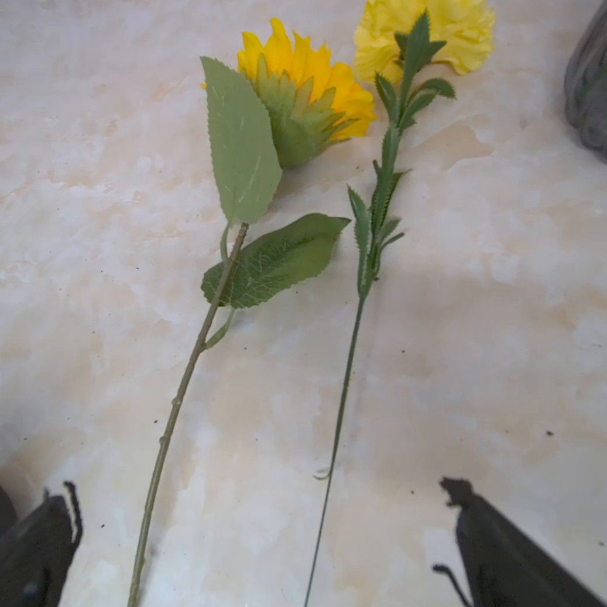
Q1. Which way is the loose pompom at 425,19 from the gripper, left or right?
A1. Right.

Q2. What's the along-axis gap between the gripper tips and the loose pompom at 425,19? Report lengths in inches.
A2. 7.9 in.

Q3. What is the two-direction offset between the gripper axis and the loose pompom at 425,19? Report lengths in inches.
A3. Right 3.5 in, then up 4.8 in.

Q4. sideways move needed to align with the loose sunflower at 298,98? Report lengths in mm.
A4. Right 17 mm.

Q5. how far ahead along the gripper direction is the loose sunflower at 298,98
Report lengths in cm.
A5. 16.9 cm.

